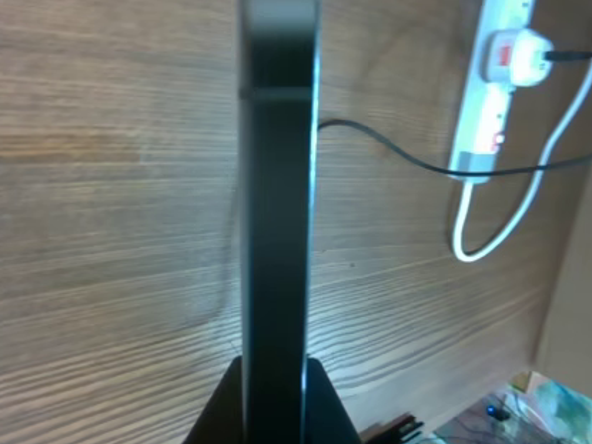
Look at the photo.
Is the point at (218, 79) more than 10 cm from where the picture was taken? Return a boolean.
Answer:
true
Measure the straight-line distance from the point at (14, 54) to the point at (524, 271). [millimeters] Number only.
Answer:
700
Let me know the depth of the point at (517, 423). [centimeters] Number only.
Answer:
216.7
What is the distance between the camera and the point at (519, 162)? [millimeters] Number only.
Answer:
592
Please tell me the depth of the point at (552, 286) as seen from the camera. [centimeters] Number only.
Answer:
80.1
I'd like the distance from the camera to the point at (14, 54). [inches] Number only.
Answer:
8.6
